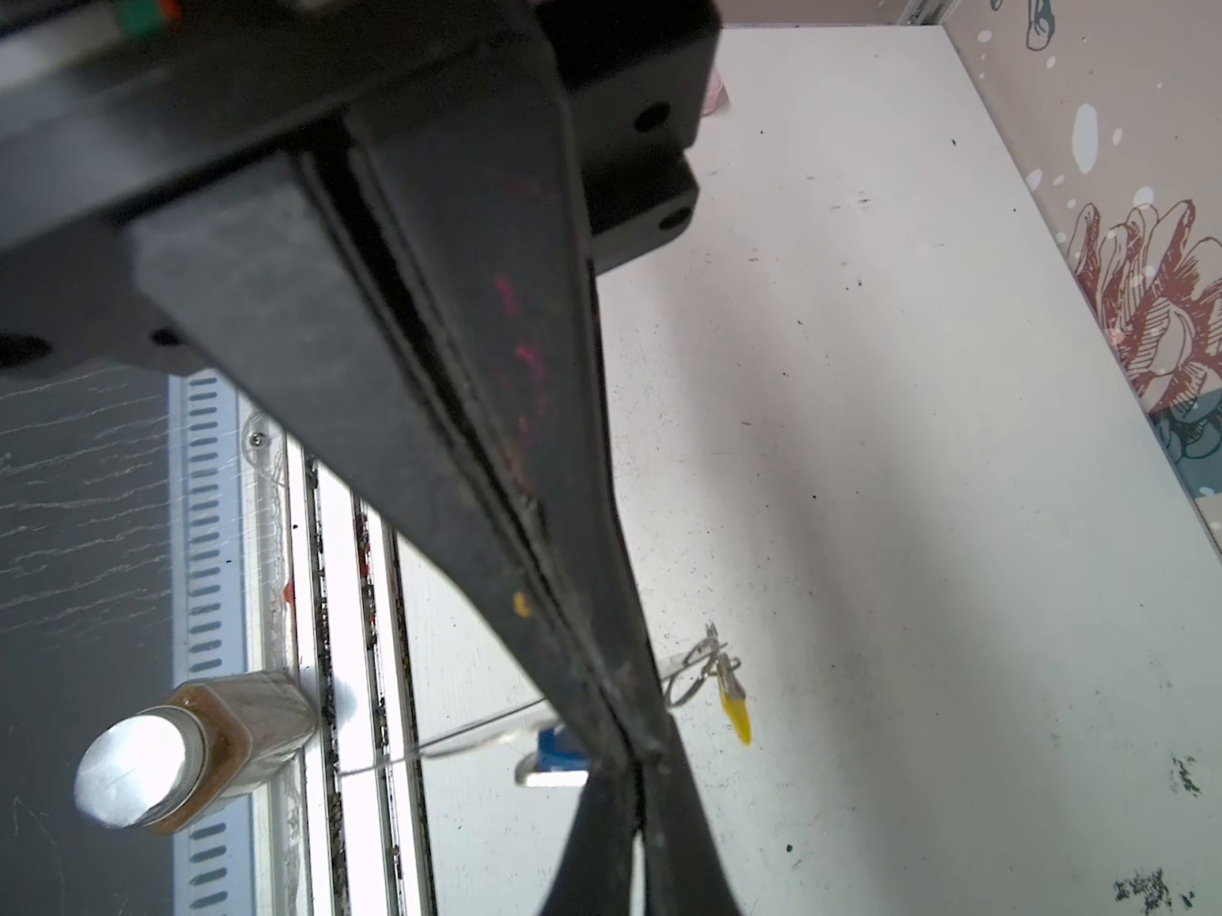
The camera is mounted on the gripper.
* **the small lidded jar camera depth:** 23 cm
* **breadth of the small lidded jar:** 5 cm
